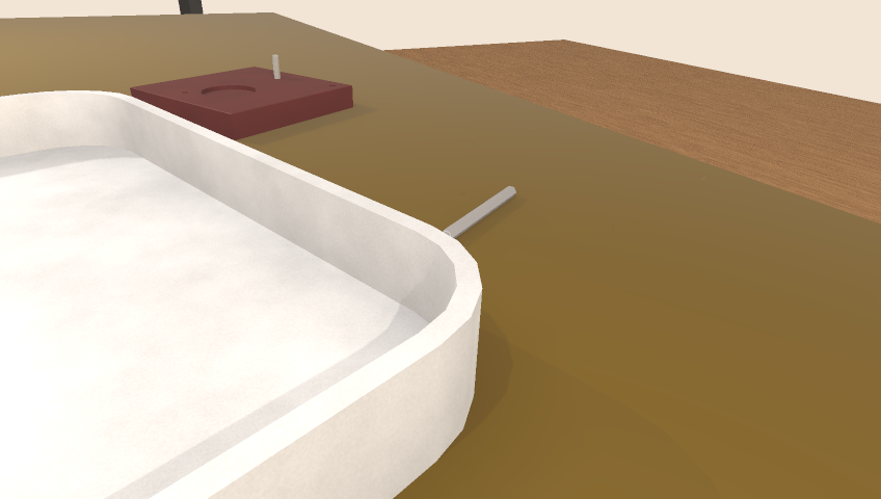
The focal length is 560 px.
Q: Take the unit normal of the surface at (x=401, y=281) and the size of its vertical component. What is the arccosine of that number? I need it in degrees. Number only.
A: 90
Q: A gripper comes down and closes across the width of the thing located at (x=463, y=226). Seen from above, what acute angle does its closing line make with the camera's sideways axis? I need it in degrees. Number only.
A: 31
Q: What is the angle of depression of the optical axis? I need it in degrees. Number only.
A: 28
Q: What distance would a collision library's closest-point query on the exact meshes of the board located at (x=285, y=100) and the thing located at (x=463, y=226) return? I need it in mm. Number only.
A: 202
